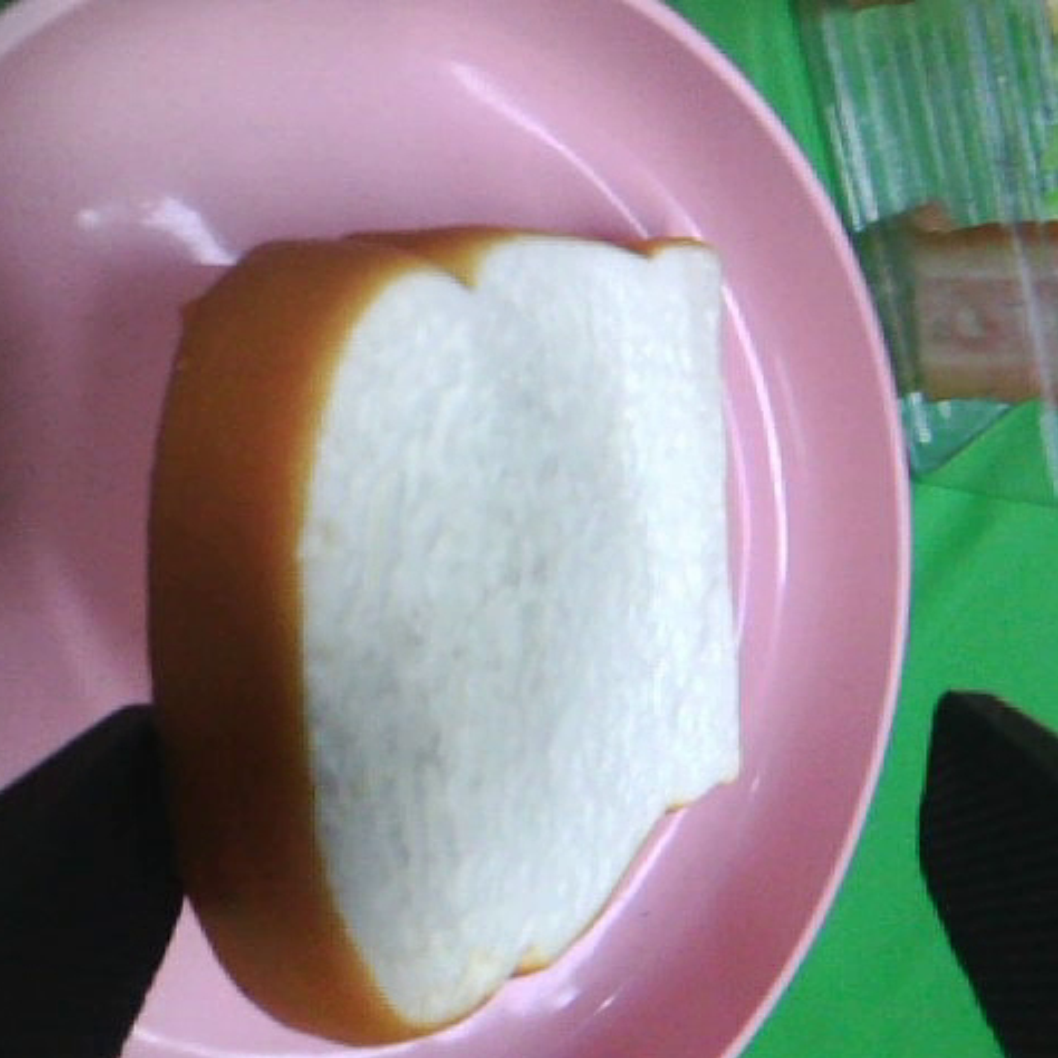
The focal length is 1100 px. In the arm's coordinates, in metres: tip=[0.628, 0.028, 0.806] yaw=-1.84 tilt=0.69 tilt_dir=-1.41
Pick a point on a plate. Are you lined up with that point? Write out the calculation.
Plate: at (70, 177)
Spot straight below the gripper: (280, 648)
Offset right in the picture ≈ -0.030 m
Offset up in the picture ≈ 0.068 m
Picture right, in the arm's axes = (cos(yaw), sin(yaw)) = (cos(-1.84), sin(-1.84)) = (-0.266, -0.964)
Picture up, in the arm's axes = (-sin(yaw), cos(yaw)) = (0.964, -0.266)
Move = offset right × picture right + offset up × picture up = -0.030 × (-0.266, -0.964) + 0.068 × (0.964, -0.266) = (0.074, 0.011) m
New position = tip + move = (0.628, 0.028) + (0.074, 0.011) = (0.702, 0.039) m
Length of the move = √(0.074² + 0.011²) = 0.075 m
Lined up (within 0.02 m)? 0.075 ≥ 0.02, so no
